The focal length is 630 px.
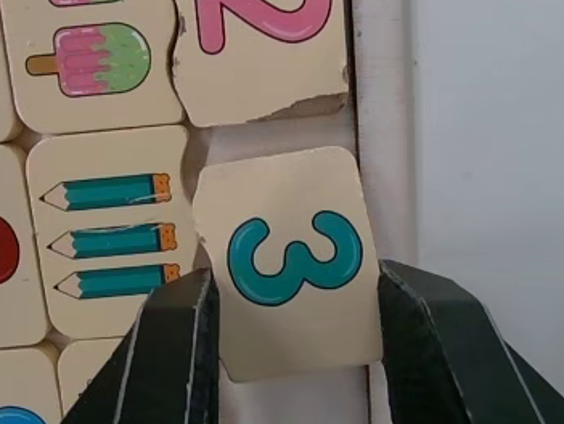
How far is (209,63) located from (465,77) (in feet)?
0.138

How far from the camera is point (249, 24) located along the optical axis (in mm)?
100

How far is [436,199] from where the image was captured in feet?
0.355

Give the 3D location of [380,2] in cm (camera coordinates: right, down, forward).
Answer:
(1.5, -3.3, 10.2)

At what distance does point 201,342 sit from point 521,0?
0.246 ft

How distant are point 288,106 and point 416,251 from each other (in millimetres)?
33

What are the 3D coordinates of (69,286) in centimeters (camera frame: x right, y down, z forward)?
(-3.7, 1.3, 10.5)

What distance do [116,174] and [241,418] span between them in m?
0.049

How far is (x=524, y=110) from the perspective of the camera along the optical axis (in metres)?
0.107

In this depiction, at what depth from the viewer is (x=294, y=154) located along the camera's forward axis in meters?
0.099

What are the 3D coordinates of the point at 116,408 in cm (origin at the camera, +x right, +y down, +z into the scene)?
(-1.8, 2.1, 6.5)

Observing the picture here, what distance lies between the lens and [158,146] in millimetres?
102

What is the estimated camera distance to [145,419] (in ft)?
0.210

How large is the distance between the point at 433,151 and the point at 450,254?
0.018 m

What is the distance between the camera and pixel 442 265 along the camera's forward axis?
11.0 centimetres

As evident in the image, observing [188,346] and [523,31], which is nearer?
[188,346]

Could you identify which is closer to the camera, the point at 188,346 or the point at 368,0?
the point at 188,346

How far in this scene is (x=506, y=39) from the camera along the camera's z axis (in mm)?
105

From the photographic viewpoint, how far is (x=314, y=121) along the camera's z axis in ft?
0.341

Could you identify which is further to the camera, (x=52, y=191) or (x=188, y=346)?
(x=52, y=191)

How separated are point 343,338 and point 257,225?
0.071ft
